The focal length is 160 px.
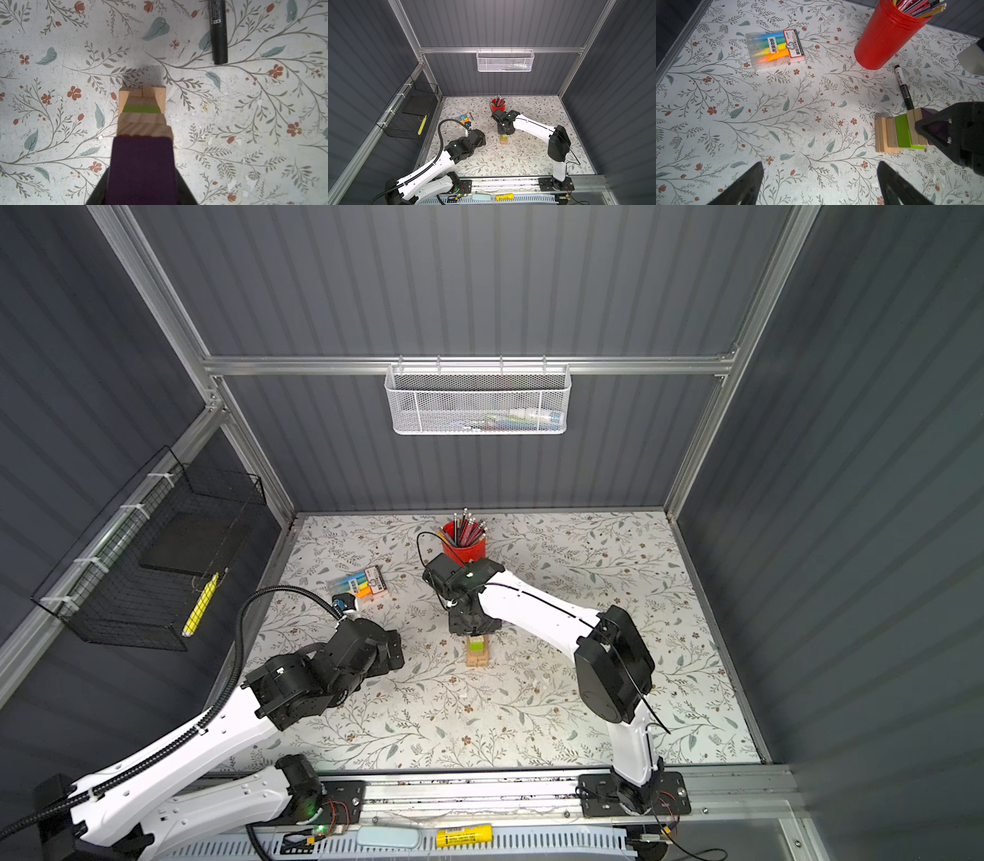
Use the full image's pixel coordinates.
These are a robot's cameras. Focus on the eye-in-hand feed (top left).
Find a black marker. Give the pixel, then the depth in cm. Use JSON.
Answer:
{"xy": [217, 16], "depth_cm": 16.7}

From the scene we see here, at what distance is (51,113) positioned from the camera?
18.3 cm

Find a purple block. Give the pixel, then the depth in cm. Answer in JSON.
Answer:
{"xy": [142, 182], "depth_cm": 6.7}

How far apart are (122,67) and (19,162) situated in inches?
7.15

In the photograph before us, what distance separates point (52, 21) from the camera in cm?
15.7

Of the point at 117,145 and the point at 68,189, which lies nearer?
the point at 117,145

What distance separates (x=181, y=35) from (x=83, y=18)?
11.3 cm

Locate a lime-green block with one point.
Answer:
(139, 108)

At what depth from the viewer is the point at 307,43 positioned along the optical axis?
0.662 ft

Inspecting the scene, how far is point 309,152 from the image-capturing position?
240 millimetres

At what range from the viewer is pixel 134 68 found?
183 millimetres

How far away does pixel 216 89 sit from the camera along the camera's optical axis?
0.202m

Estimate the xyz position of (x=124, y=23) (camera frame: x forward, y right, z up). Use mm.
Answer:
(168, -45, 84)

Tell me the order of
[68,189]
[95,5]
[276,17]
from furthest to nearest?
[68,189] → [276,17] → [95,5]

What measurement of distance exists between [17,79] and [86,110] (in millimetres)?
89

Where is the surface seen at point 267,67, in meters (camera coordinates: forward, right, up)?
(0.203, 0.121, 0.041)

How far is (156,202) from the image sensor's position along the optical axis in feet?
0.216

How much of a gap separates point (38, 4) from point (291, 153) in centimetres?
35.5

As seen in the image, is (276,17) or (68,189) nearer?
(276,17)

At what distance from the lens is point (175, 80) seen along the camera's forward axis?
193 millimetres
